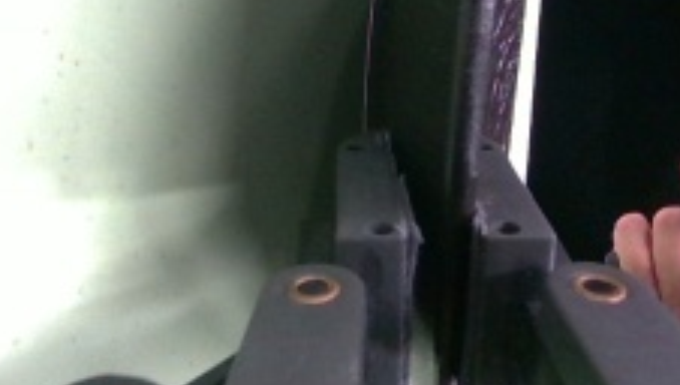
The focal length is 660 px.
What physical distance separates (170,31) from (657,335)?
7.8cm

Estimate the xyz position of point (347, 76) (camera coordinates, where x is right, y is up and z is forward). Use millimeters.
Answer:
(2, 30, 165)

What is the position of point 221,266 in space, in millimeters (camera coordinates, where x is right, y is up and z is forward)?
(-22, -14, 125)

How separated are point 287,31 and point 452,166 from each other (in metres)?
0.062

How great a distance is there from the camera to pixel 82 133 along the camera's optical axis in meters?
0.088

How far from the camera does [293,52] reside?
5.41 inches

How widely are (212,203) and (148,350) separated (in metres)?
0.027

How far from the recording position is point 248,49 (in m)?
0.121

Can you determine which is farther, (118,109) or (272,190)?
(272,190)

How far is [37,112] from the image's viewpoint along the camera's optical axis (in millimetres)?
81

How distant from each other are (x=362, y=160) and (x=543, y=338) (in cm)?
4.5

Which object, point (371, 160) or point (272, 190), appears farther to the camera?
point (272, 190)

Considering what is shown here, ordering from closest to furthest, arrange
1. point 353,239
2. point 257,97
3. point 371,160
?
1. point 353,239
2. point 371,160
3. point 257,97

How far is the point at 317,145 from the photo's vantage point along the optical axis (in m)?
0.152

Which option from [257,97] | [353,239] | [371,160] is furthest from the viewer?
[257,97]

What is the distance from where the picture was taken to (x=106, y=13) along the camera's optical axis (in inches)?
3.47

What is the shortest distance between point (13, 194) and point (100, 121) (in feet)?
0.053

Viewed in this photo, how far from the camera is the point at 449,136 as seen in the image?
86 millimetres

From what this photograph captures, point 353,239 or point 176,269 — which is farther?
point 176,269

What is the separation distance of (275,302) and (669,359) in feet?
0.127

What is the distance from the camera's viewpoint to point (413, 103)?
0.340 feet

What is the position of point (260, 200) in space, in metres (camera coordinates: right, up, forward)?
(-0.016, -0.001, 0.135)

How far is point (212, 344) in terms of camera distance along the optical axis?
12.6 cm
